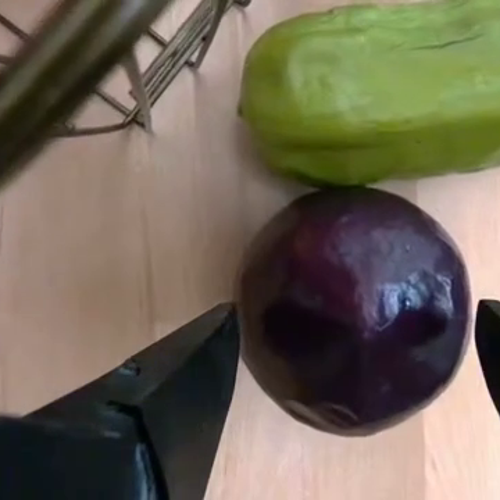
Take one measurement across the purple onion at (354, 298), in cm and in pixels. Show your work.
True size ≈ 6.5 cm
Edge pixels: (354, 188), (354, 435)
Apparent size = 435 - 188 = 247 px
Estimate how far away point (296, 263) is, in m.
0.109
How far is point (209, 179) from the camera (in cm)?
15.1
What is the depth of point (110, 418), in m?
0.057
